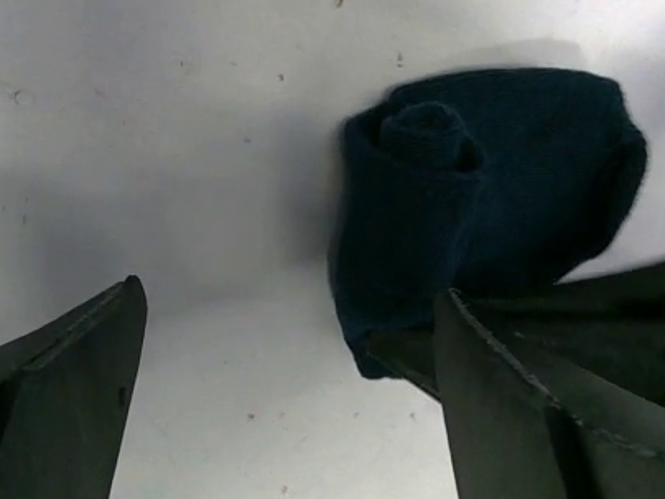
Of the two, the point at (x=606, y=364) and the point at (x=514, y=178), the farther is the point at (x=514, y=178).
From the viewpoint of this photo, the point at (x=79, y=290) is 0.153 m away.
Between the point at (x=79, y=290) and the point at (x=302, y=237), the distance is 0.061 m.
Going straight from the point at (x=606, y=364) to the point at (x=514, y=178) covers 0.061 m.
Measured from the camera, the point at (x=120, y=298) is 0.131 m away.
